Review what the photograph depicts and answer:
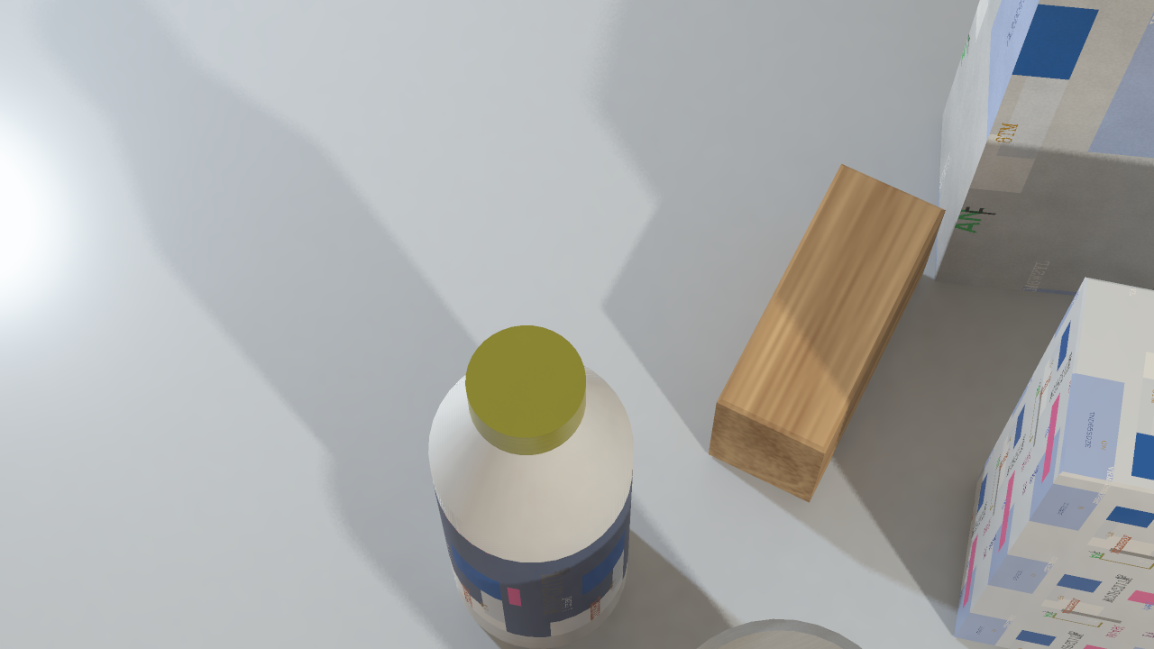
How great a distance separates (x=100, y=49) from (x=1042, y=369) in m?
0.358

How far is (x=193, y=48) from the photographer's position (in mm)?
737

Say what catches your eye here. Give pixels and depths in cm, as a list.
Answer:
- block [824, 333]: 63.8 cm

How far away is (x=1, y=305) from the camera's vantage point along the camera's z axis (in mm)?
698

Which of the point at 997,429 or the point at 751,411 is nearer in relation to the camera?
the point at 751,411

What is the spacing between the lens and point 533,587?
585 mm

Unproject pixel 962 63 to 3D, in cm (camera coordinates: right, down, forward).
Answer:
(12.7, -8.6, 68.2)

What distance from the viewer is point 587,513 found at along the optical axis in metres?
0.546

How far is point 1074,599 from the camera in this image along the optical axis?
1.939 ft

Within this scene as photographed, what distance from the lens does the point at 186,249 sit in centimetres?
70.6

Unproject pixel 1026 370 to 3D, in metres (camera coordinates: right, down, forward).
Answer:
(0.149, 0.015, 0.687)

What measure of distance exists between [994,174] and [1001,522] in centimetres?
10.6

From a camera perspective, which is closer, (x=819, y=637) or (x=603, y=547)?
(x=819, y=637)

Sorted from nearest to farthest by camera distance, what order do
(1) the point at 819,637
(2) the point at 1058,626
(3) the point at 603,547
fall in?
(1) the point at 819,637
(3) the point at 603,547
(2) the point at 1058,626

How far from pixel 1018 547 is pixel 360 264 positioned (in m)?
0.253

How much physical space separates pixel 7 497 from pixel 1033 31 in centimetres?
35.5

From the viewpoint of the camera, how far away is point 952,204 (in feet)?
2.201

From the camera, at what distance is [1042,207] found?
64.0cm
